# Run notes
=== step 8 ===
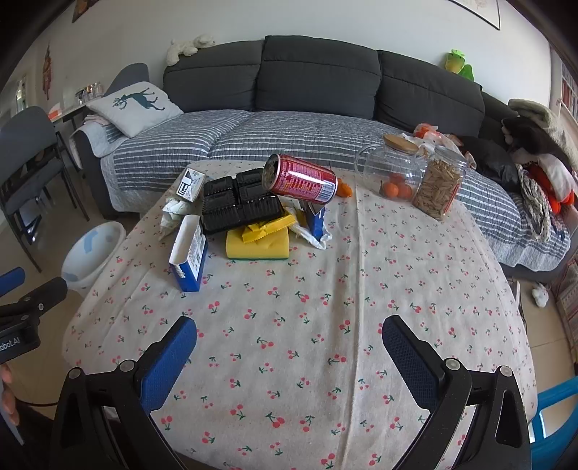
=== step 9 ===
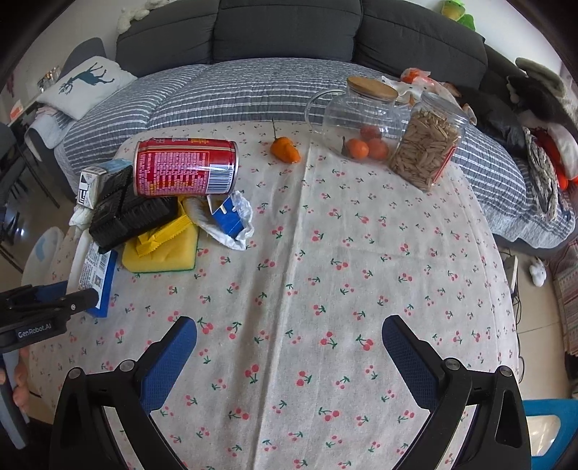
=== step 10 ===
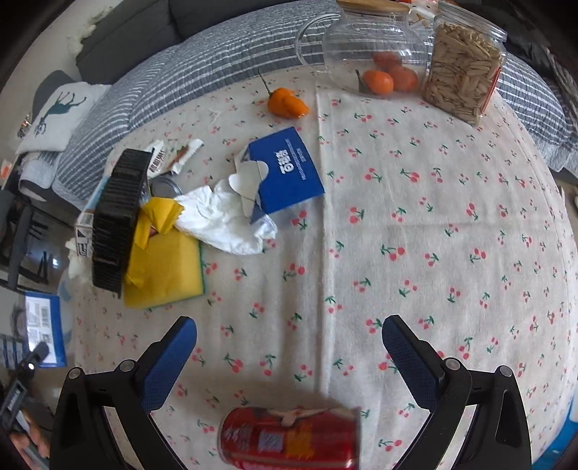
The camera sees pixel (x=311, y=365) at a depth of 0.143 m.
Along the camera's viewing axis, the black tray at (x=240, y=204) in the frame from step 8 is 0.277 m out.
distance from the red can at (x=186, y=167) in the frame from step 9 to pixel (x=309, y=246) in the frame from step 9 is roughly 0.149 m
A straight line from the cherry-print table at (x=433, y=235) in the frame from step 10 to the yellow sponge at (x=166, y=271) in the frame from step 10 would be 0.217 m long.
